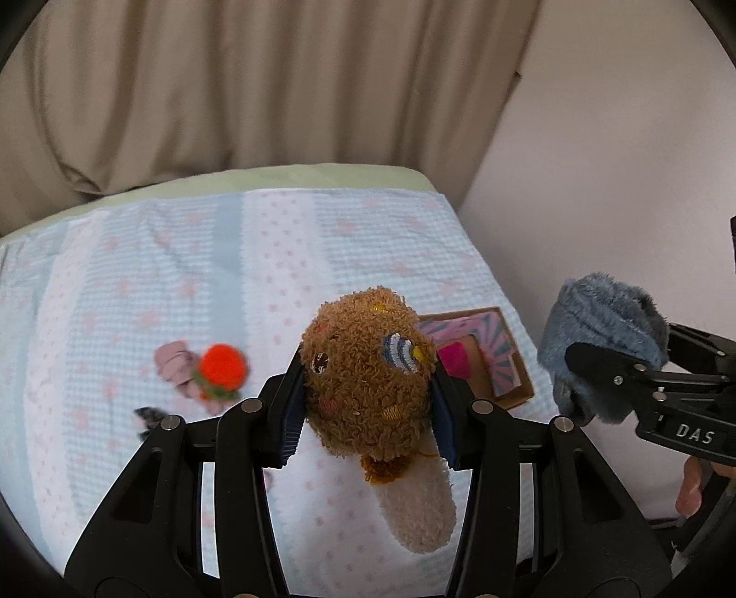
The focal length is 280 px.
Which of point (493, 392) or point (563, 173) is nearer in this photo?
point (493, 392)

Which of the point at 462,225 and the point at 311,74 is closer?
the point at 311,74

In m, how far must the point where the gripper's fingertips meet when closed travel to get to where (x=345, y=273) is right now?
0.45

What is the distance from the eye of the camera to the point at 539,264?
2.050 ft

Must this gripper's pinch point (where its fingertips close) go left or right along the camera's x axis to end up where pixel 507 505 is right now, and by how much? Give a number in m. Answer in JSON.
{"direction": "right", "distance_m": 0.029}

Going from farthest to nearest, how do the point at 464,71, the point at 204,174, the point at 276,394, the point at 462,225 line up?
1. the point at 462,225
2. the point at 204,174
3. the point at 464,71
4. the point at 276,394

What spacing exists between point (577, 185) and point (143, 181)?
112.7 cm

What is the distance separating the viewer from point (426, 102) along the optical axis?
2.009 feet

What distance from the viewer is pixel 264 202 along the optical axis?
25.50 inches

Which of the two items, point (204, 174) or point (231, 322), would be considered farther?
point (204, 174)

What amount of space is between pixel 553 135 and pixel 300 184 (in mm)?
659

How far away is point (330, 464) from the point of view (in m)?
0.35

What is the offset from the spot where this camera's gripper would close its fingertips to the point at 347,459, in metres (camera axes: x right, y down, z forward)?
(-0.029, 0.221, 0.227)

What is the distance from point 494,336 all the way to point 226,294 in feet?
1.59

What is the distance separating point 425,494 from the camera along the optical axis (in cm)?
8.9

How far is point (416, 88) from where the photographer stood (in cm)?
58.0

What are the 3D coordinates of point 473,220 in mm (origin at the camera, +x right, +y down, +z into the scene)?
(333, -204, 830)

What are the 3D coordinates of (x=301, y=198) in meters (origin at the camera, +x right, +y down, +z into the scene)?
(-0.165, -0.218, 0.678)

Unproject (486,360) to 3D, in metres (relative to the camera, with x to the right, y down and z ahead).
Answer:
(0.208, 0.130, 0.449)

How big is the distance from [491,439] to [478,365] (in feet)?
1.48

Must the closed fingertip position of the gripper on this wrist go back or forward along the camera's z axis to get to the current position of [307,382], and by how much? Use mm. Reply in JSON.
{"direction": "back", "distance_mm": 36}

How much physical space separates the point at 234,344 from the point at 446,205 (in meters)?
0.66

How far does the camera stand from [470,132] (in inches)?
26.34

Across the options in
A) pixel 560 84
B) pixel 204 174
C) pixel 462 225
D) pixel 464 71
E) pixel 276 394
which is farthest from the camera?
pixel 462 225

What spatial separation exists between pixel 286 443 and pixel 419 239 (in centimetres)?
65.0

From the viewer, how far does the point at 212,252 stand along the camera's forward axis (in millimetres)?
538

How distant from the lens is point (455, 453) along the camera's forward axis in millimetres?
62
